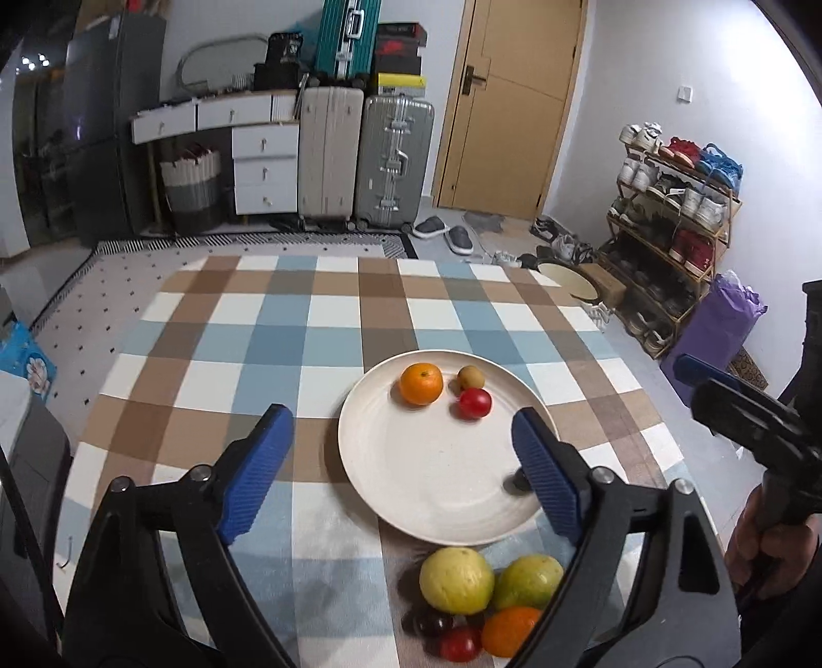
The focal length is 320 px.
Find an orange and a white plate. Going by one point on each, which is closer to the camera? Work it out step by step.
Orange: pixel (421, 381), depth ~ 28.3 cm
White plate: pixel (432, 471), depth ~ 24.5 cm
Depths: 24.5 < 28.3
Closer: white plate
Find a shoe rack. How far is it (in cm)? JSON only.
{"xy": [652, 302], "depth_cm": 118.8}
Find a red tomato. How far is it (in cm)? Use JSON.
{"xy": [475, 402], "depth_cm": 28.2}
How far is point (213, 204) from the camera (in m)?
1.452
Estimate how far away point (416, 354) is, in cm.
32.0
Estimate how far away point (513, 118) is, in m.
1.830
